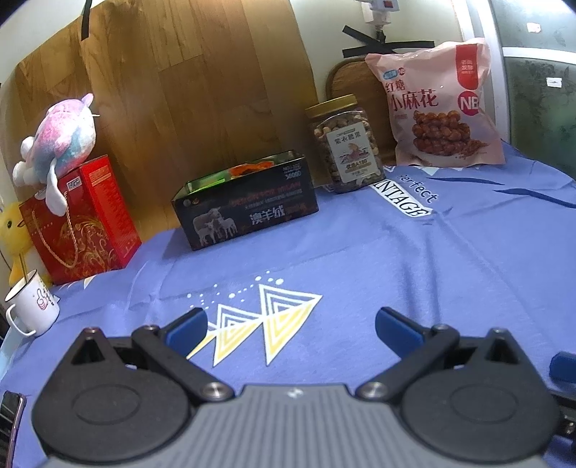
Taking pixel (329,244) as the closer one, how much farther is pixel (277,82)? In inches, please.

Around 4 inches, I think.

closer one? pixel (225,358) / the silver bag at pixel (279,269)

I don't see the silver bag anywhere in the frame.

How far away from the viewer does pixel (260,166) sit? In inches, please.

It's 16 inches away.

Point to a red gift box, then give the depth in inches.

(82,223), 14 inches

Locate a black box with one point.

(248,205)

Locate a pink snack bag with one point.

(437,104)

